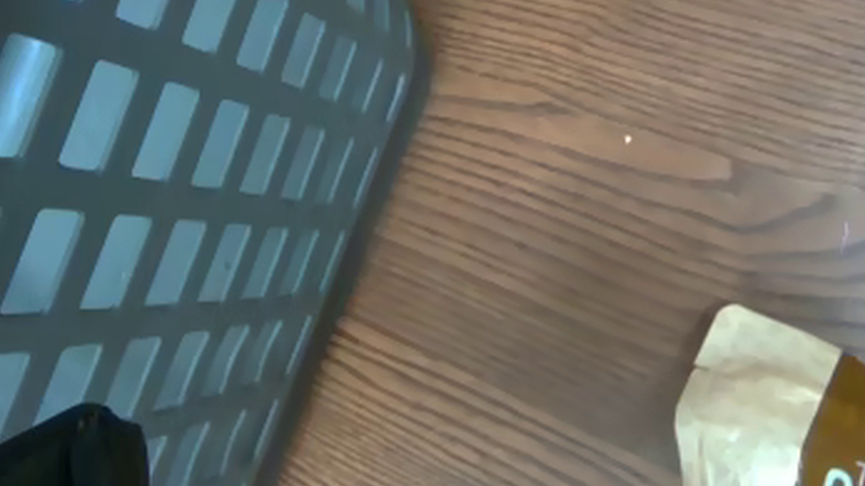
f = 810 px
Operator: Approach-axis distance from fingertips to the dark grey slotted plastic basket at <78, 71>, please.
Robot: 9.7 centimeters.
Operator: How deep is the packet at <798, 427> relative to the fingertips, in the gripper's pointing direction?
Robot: 12.7 centimeters.
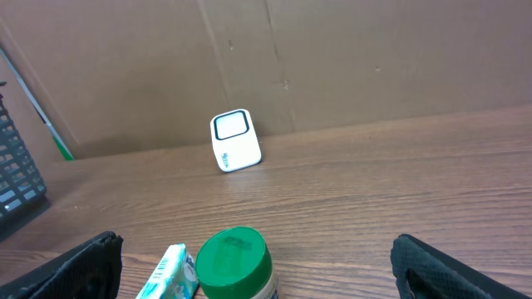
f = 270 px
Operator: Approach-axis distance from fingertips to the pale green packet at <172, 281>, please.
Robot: 12.1 centimeters.
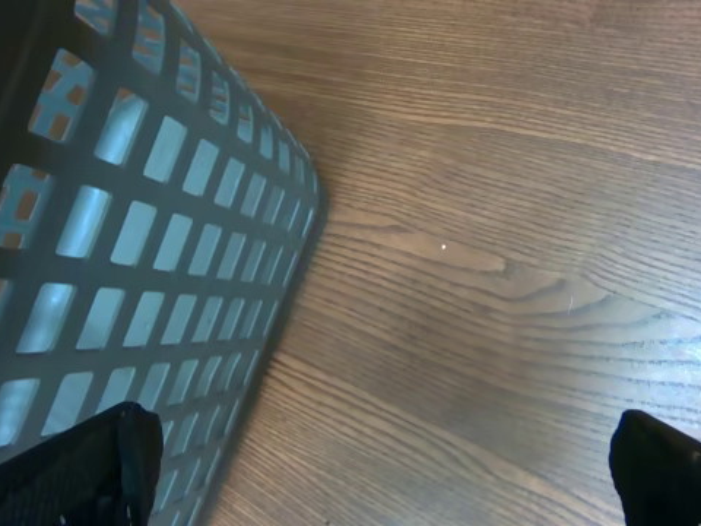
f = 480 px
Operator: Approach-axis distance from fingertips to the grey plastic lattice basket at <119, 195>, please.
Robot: 9.9 centimeters.
